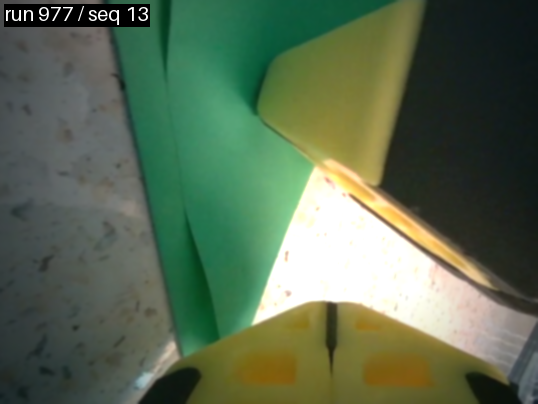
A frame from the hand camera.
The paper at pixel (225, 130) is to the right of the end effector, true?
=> no
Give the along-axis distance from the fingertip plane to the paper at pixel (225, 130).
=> 2 cm
